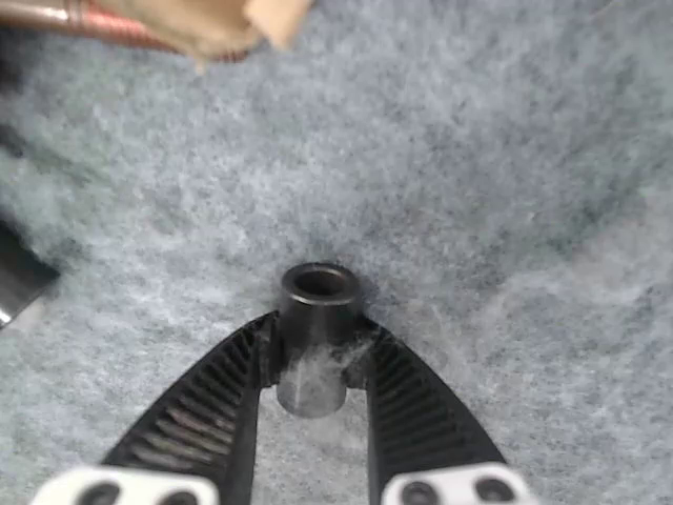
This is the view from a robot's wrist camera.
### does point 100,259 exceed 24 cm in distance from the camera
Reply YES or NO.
NO

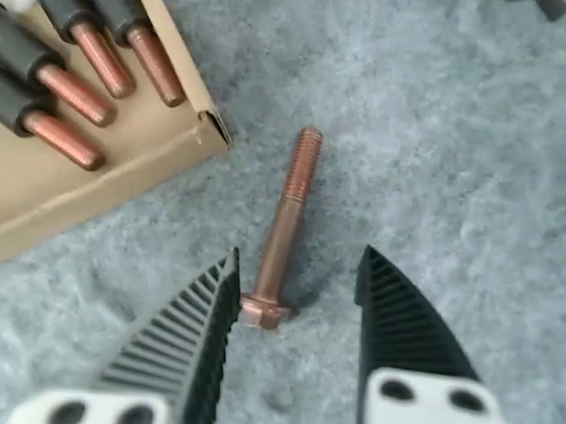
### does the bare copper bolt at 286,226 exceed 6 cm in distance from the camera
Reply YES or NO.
YES

